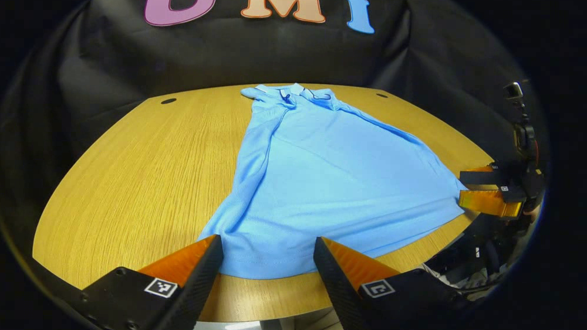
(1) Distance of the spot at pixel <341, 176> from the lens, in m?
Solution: Roughly 0.227 m.
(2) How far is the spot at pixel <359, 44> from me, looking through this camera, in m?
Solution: Roughly 0.626 m.
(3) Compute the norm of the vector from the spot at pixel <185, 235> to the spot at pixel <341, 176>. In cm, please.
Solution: Straight line: 18.9 cm.
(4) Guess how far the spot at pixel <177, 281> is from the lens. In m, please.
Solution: Around 0.066 m.
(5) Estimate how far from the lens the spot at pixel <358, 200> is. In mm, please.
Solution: It's about 197 mm away.
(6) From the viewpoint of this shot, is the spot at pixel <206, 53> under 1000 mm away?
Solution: yes
